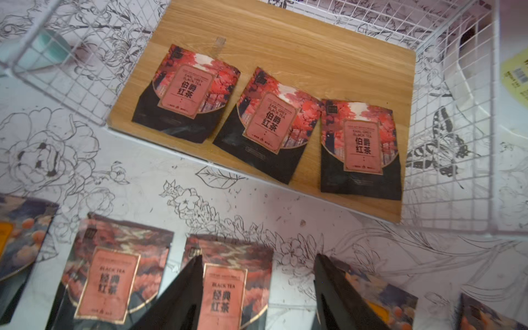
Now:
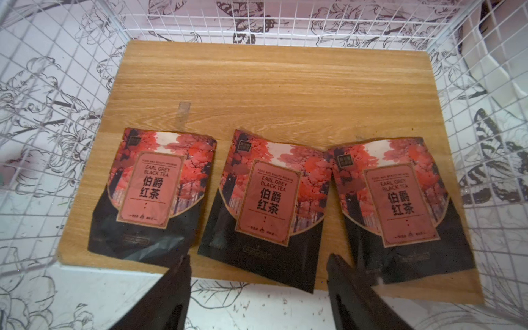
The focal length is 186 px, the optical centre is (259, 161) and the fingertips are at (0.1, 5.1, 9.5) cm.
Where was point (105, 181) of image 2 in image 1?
[151, 78]
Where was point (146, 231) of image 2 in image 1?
[179, 117]
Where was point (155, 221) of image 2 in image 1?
[186, 112]
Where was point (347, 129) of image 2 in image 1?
[340, 91]
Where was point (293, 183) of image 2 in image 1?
[291, 115]
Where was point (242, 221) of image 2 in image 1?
[249, 130]
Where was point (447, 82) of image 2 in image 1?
[425, 81]
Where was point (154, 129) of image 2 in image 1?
[194, 51]
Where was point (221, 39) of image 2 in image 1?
out of view
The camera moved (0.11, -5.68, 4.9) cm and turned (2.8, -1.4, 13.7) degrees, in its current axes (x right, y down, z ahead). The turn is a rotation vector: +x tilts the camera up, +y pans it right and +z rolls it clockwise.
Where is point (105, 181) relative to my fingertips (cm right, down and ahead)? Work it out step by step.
Same point in image 1: (151, 78)
Lens distortion: small, but non-square pixels can throw off triangulation
Depth by eye ~ 14.4 cm
Right of the camera = (x - centre x) * depth / focal length = (105 - 259) * 14.4 / 186 = -11.9 cm
Down from the camera = (y - centre y) * depth / focal length = (181 - 161) * 14.4 / 186 = 1.5 cm
From the fingertips = (right, down, depth) - fingertips = (-11.9, 1.5, 14.4) - (0.1, 5.1, 9.5) = (-12.0, -3.6, 4.9) cm
Is that point where the fingertips would close? no
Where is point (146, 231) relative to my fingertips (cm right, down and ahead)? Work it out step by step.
Same point in image 1: (179, 117)
Lens distortion: small, but non-square pixels can throw off triangulation
Depth by eye ~ 13.0 cm
Right of the camera ~ -7.9 cm
Down from the camera ~ 4.6 cm
From the fingertips = (right, down, depth) - fingertips = (-7.9, 4.6, 13.0) - (0.1, 5.1, 9.5) = (-8.0, -0.5, 3.5) cm
Is that point where the fingertips would close? no
